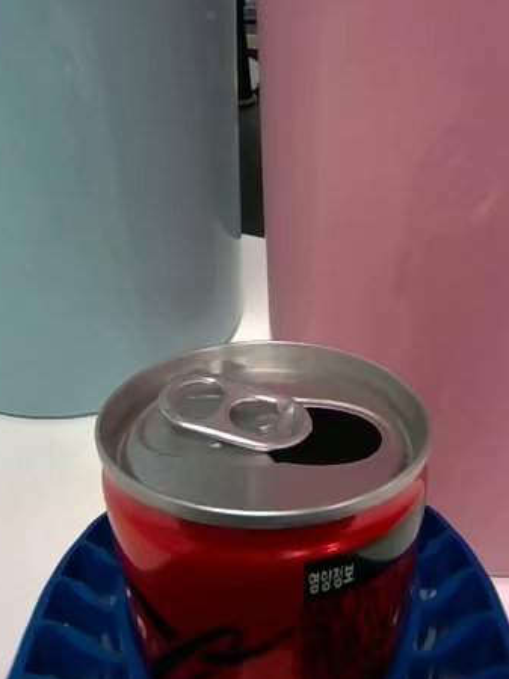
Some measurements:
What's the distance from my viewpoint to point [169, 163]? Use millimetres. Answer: 195 millimetres
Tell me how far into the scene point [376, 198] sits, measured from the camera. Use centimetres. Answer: 12.1 centimetres
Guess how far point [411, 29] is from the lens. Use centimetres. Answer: 9.8 centimetres
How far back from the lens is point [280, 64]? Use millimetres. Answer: 131 millimetres
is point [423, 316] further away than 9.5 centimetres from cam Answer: yes
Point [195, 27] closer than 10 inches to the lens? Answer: yes
